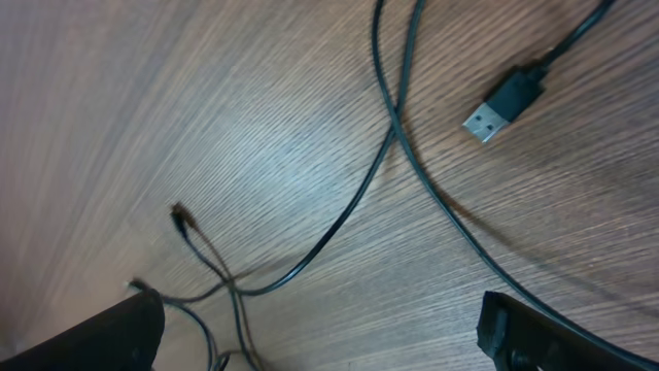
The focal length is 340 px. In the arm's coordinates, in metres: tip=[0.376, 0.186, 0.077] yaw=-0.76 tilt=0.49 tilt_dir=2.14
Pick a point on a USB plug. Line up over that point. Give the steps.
USB plug: at (518, 91)
Spot straight below the gripper: (407, 205)
Error right in the image ~ 0.041 m
Error up in the image ~ 0.057 m
Image right, in the arm's axes = (cos(yaw), sin(yaw)) = (cos(-0.76), sin(-0.76)) = (0.725, -0.689)
Image up, in the arm's axes = (-sin(yaw), cos(yaw)) = (0.689, 0.725)
Move = error right * image right + error up * image up = 0.041 * (0.725, -0.689) + 0.057 * (0.689, 0.725) = (0.069, 0.013) m
Goal = tip + move = (0.376, 0.186) + (0.069, 0.013) = (0.445, 0.199) m
Distance to move = sqrt(0.069**2 + 0.013**2) = 0.070 m
Lined up already (within 0.02 m)? 0.070 >= 0.02, so no
